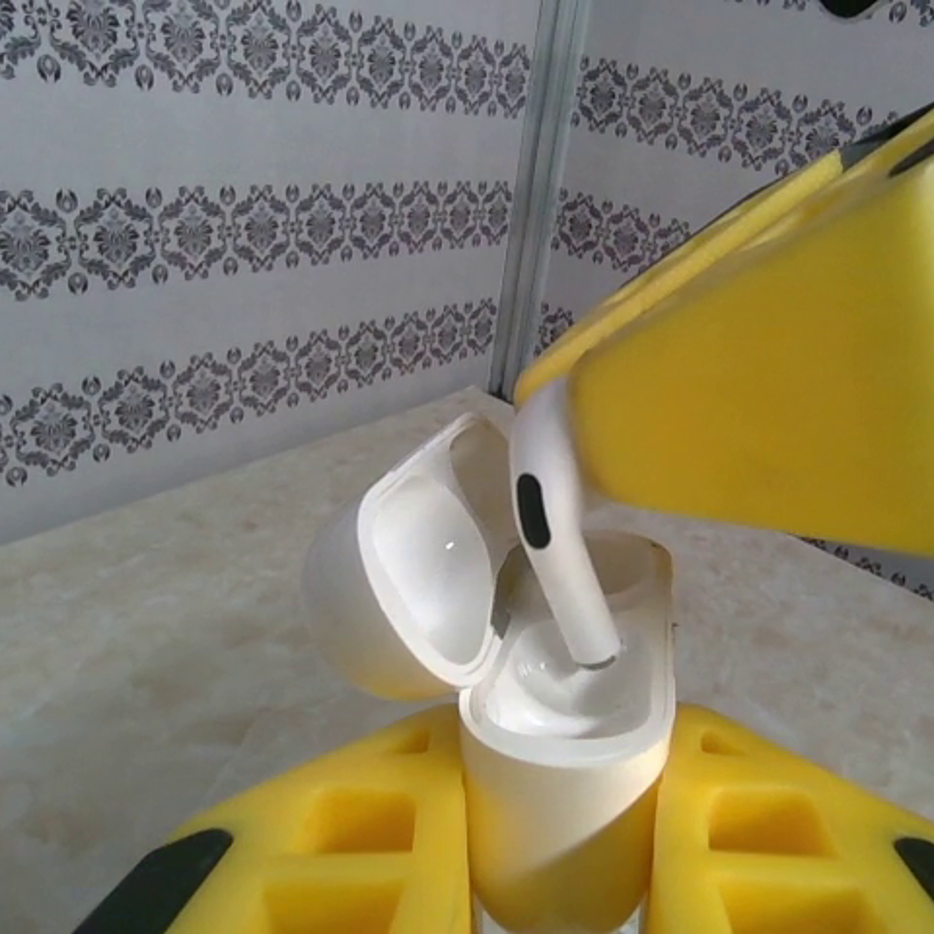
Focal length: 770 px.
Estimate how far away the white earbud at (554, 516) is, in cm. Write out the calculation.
Real span ≈ 3.0 cm
Opposite edges: (531, 397), (584, 665)
Apparent span = √((584 − 531)² + (665 − 397)²) = 273 px
Depth = focal length × real span ÷ apparent span = 770 × 3.0 ÷ 273 = 8.5 cm
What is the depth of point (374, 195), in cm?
70.8
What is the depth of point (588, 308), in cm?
88.8
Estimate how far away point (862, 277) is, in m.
0.062
